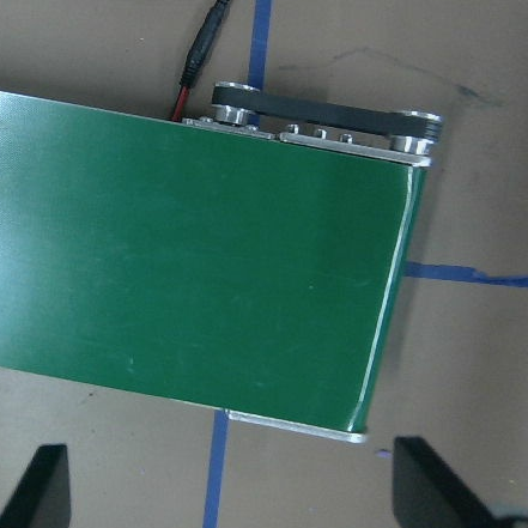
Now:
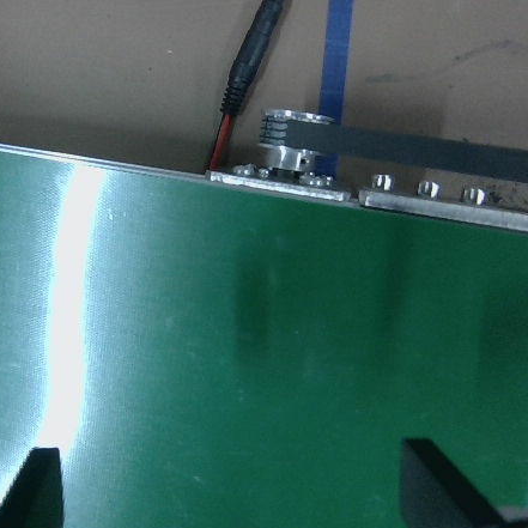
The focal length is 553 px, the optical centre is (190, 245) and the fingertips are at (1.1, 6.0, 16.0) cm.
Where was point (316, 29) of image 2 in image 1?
[246, 31]
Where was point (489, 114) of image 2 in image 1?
[355, 94]
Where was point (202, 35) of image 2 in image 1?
[167, 29]
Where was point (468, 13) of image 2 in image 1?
[343, 29]
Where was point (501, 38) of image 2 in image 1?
[362, 46]
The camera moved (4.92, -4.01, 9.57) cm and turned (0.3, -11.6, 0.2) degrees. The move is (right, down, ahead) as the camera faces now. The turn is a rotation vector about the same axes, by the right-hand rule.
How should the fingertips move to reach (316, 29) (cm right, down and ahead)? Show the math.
Same point in image 1: (246, 31)
Lens distortion: small
Without the rotation = (246, 31) rotated by (-0.3, 11.6, -0.2) degrees = (362, 25)
Parallax in x = 362 - 316 = 46 px
Pixels from centre = 362 - 190 = 172 px
Depth = (focal length × move right - pixels from centre × move ahead) / parallax = (553 × 4.92 - 172 × 9.57) / 46 = (2720.76 - 1646.04) / 46 = 1074.72 / 46 = 23.4 cm
Right of the camera = (x - centre x) × depth / focal length = (316 - 190) × 23.4 / 553 = 5.3 cm
Down from the camera = (y - centre y) × depth / focal length = (29 - 245) × 23.4 / 553 = -9.1 cm
Offset = (right, down, depth) - fingertips = (5.3, -9.1, 23.4) - (1.1, 6.0, 16.0) = (4.2, -15.1, 7.4) cm
Would the fingertips close on that exact spot? no
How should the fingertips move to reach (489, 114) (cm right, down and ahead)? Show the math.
Same point in image 1: (355, 94)
Lens distortion: small
Without the rotation = (355, 94) rotated by (-0.3, 11.6, -0.2) degrees = (486, 83)
Parallax in y = 83 - 114 = -31 px
Pixels from centre = 83 - 245 = -162 px
Depth = (focal length × move down - pixels from centre × move ahead) / parallax = (553 × (-4.01) - (-162) × 9.57) / (-31) = (-2217.53 - (-1550.34)) / (-31) = -667.19 / (-31) = 21.5 cm
Right of the camera = (x - centre x) × depth / focal length = (489 - 190) × 21.5 / 553 = 11.6 cm
Down from the camera = (y - centre y) × depth / focal length = (114 - 245) × 21.5 / 553 = -5.1 cm
Offset = (right, down, depth) - fingertips = (11.6, -5.1, 21.5) - (1.1, 6.0, 16.0) = (10.5, -11.1, 5.5) cm
Would the fingertips close on that exact spot? no
